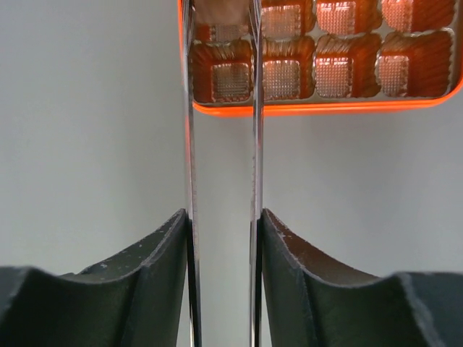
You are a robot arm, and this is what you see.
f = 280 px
Depth-wise, along the approach, the orange box at pixel column 325, row 108 lies in front of the fingers by 7.5 cm.
To line the gripper up with the orange box at pixel column 325, row 108, it needs to move 6.7 cm right.
